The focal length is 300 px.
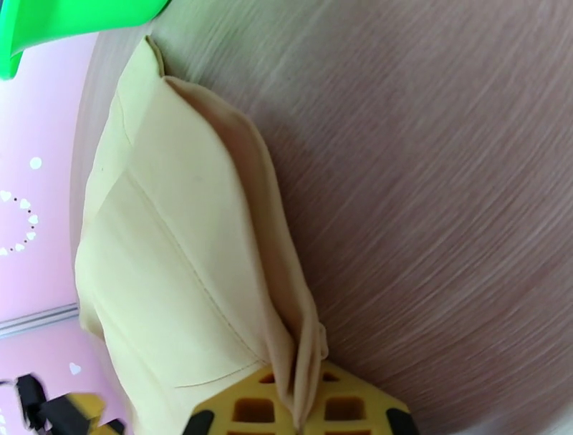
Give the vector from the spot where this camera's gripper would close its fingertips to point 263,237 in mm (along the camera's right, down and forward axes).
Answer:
(-13, -45, 2)

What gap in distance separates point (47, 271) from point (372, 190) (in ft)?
2.355

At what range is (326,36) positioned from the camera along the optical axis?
71 mm

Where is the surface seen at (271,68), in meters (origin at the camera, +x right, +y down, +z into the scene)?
(-0.008, -0.049, 0.085)

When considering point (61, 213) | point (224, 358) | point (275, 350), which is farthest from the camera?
point (61, 213)

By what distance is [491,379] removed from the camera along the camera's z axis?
56mm

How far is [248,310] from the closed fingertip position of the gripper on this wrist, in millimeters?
29

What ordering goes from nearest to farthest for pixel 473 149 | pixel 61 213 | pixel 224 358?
pixel 473 149 → pixel 224 358 → pixel 61 213

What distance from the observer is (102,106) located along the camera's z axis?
0.210m

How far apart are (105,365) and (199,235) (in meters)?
0.599

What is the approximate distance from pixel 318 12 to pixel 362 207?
0.059m

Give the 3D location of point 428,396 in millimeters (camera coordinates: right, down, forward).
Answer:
(37, 48, 68)

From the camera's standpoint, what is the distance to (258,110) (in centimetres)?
9.1

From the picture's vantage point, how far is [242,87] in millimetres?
95

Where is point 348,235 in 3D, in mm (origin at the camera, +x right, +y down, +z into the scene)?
(13, 3, 78)

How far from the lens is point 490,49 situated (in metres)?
0.046

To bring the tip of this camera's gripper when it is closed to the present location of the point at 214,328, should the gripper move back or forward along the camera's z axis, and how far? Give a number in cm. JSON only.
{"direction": "forward", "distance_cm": 2.3}

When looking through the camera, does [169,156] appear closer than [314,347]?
No

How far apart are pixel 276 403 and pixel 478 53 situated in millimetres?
96

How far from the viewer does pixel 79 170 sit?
301 mm

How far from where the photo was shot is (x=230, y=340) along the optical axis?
0.108 metres

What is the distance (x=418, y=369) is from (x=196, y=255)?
87mm

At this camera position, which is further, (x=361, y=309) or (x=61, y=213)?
(x=61, y=213)

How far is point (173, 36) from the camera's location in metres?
0.121

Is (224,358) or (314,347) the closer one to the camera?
(314,347)

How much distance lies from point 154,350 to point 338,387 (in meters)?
0.130

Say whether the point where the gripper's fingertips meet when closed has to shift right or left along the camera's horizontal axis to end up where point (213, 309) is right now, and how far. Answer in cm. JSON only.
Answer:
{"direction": "left", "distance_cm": 3.5}
